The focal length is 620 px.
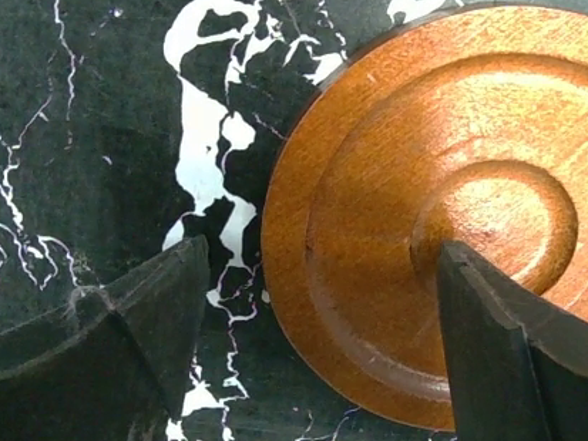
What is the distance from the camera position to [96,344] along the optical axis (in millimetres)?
88

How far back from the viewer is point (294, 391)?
0.569 feet

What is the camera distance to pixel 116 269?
0.521 feet

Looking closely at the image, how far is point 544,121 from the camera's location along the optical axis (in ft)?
0.432

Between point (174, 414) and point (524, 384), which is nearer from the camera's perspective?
point (524, 384)

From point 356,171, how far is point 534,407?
0.248ft

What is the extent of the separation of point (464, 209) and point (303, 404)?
7.3cm

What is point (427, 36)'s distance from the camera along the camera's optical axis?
122 mm

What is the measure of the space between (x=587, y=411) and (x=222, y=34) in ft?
0.349

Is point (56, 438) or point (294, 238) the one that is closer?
point (56, 438)

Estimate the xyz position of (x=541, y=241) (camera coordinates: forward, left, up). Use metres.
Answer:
(0.146, -0.060, -0.005)

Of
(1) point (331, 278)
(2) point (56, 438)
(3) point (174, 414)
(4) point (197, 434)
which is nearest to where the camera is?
(2) point (56, 438)

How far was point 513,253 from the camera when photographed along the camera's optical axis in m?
0.147

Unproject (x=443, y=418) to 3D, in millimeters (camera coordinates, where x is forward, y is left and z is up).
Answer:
(165, -40, -53)

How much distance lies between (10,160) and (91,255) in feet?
0.096

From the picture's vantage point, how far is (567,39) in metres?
0.121

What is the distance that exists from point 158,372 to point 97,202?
2.13 inches

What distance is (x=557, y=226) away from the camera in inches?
5.66

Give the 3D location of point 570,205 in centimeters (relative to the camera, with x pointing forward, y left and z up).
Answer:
(14.1, -6.5, 0.3)

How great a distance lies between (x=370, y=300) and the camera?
152mm

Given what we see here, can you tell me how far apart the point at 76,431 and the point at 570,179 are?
0.113m

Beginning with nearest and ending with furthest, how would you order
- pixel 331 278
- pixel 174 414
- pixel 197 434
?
pixel 174 414, pixel 331 278, pixel 197 434

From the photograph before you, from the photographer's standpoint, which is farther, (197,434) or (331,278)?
(197,434)
